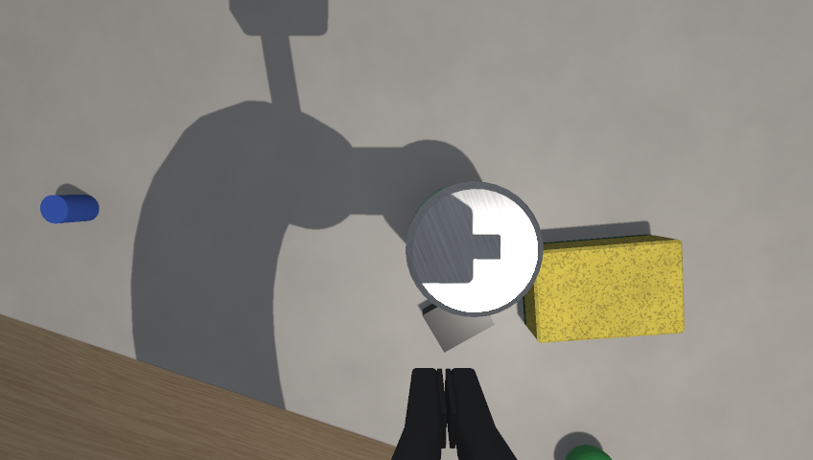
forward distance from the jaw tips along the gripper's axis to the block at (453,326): 16.7 cm
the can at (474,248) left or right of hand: right
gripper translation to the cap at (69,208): left: 26.9 cm, up: 1.7 cm, forward: 18.0 cm
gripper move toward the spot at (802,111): right: 28.5 cm, up: 8.7 cm, forward: 20.9 cm
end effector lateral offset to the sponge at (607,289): right: 12.7 cm
